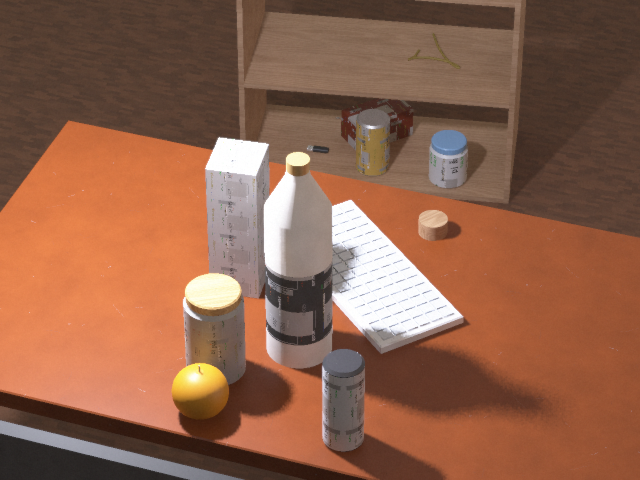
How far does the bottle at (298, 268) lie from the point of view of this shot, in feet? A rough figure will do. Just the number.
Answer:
10
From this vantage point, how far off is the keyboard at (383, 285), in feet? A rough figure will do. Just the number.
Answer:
10
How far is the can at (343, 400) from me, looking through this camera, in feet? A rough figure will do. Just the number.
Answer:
10
